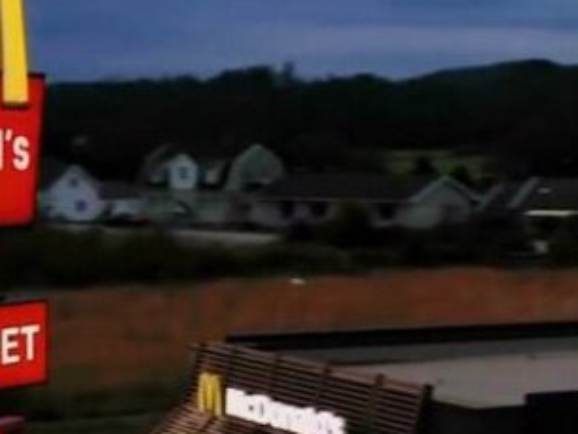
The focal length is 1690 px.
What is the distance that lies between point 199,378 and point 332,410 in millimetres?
4241

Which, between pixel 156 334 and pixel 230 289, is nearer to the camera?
pixel 156 334

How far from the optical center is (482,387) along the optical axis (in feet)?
96.7

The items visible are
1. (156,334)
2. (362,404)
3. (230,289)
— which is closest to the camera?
(362,404)

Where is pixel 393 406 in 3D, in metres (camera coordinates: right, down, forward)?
(1.55, 2.83, 25.33)

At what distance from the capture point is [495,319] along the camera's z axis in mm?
67956

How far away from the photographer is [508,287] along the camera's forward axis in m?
78.4

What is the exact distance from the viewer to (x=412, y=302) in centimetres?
7480

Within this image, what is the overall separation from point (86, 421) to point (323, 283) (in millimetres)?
29178

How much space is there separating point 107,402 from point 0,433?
36803 mm

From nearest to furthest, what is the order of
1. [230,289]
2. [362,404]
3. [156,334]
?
[362,404] < [156,334] < [230,289]

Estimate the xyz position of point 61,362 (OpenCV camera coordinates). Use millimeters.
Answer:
(-7989, 5129, 58986)

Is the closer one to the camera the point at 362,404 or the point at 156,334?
the point at 362,404

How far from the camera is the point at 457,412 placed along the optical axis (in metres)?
24.4

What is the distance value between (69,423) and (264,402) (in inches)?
955

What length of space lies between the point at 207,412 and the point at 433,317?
40.4 meters

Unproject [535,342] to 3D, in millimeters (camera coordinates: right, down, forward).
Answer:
(5061, 2581, 35152)

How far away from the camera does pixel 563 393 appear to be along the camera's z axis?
24.5 m

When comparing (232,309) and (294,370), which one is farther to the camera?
(232,309)

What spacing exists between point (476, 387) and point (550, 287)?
48930 mm

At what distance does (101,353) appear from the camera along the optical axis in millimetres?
60978

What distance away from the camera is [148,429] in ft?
166

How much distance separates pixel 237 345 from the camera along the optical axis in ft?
99.6
